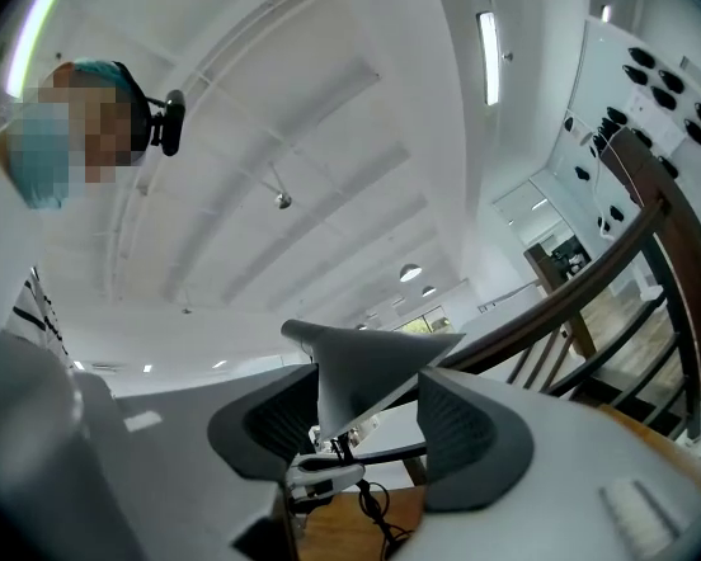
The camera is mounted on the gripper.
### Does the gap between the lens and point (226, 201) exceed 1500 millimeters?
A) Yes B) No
A

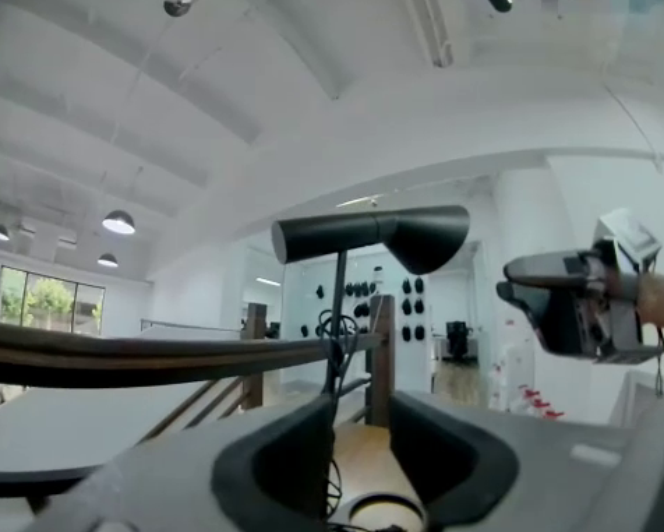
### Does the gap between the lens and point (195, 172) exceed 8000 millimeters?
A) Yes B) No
B

